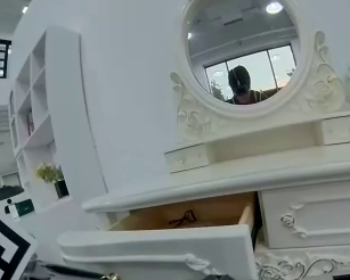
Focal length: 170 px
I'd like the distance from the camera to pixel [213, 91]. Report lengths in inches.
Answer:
~28.3 inches
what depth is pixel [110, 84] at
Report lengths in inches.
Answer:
~41.9 inches
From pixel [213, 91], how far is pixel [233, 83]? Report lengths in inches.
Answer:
~3.3 inches
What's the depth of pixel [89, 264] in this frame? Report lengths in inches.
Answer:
~9.2 inches
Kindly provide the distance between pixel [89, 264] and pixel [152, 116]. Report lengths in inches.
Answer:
~28.8 inches
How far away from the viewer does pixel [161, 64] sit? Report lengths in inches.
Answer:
~33.7 inches
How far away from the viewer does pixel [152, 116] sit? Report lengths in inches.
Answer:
~35.2 inches
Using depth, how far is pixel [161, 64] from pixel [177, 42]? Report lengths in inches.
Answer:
~5.0 inches
